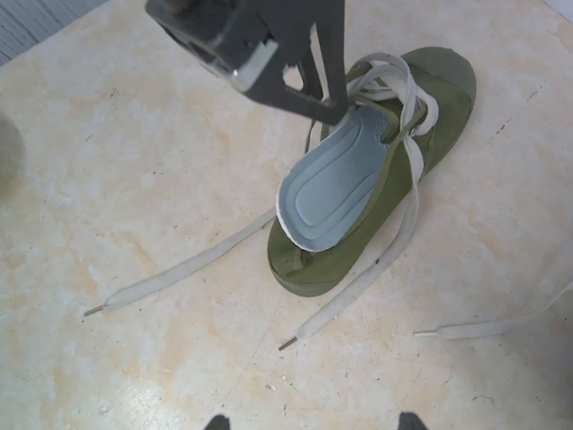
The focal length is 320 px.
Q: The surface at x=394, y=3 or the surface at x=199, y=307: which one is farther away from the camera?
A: The surface at x=394, y=3
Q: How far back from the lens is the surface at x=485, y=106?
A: 314 mm
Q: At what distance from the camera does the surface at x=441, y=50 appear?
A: 301 mm
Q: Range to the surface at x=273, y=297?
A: 280 mm
